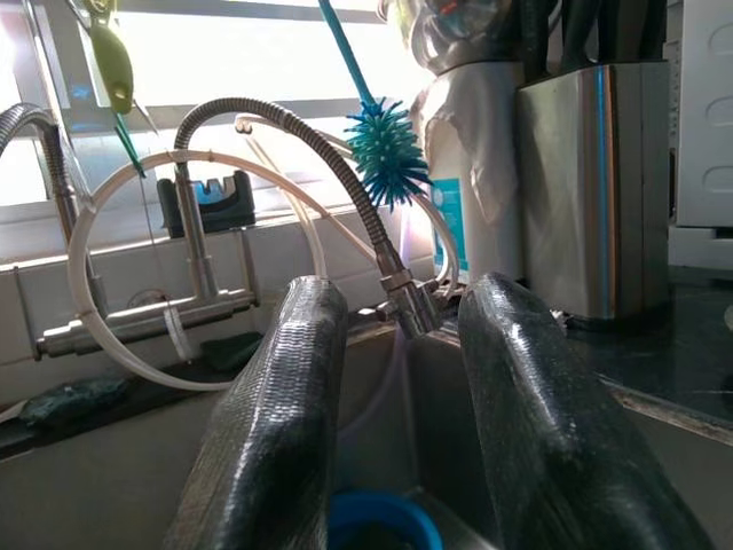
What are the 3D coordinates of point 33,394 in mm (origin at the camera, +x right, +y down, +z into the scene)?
(-290, 101, 384)

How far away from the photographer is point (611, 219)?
39.6 cm

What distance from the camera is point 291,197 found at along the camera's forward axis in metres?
0.484

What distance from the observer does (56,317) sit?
14.92 inches

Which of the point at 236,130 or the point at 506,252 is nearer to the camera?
the point at 236,130

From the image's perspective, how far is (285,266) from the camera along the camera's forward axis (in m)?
0.488

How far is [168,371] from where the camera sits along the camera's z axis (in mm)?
400

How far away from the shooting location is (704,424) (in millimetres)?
266

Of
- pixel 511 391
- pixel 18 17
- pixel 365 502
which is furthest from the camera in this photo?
pixel 365 502

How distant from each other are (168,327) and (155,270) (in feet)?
0.269

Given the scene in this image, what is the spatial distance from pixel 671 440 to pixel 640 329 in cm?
13.8

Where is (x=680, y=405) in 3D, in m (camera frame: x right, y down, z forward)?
(0.195, 0.081, 0.283)

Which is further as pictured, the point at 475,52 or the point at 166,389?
the point at 475,52

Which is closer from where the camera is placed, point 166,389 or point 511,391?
point 511,391

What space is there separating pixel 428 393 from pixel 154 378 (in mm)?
273

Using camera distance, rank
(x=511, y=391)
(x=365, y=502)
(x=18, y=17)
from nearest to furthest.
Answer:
1. (x=511, y=391)
2. (x=18, y=17)
3. (x=365, y=502)

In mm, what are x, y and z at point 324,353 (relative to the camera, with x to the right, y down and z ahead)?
(-7, 12, 72)

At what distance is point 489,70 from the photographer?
43.9 cm

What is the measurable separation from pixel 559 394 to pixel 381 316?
28.0 centimetres

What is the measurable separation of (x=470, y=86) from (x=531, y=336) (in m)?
0.421

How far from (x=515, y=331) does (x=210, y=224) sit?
0.433 m

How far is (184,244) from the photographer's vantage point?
439mm

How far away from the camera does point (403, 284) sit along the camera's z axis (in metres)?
0.339
